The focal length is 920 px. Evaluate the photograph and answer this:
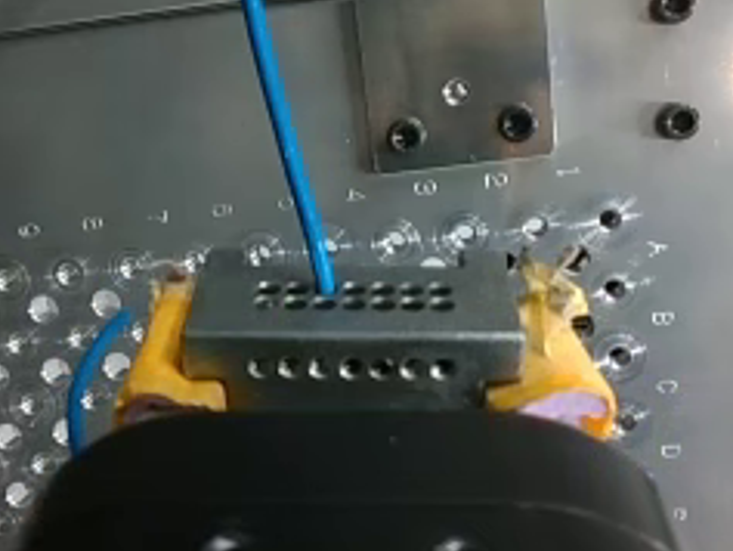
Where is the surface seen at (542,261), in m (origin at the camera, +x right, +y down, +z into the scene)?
(0.051, -0.004, 0.267)

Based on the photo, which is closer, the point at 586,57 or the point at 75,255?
the point at 586,57

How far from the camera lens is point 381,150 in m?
0.259

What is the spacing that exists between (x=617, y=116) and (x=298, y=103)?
88mm

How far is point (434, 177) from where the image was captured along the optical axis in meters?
0.264

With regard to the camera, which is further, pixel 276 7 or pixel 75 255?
pixel 75 255

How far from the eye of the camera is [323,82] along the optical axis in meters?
0.260

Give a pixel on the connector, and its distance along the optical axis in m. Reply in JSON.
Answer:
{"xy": [347, 329], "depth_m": 0.118}

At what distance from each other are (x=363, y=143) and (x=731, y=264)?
0.356ft

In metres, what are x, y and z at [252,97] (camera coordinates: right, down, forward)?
(-0.033, -0.051, 0.263)

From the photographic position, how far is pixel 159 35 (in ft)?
0.859

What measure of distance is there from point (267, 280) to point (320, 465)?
1.94 inches

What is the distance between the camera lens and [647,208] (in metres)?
0.260

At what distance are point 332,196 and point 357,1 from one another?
0.180ft

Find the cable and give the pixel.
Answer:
[276,82]

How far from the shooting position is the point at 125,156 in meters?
0.271

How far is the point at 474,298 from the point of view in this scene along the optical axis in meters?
0.124

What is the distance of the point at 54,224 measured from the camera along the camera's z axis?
27.8cm

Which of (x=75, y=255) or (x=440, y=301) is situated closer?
(x=440, y=301)
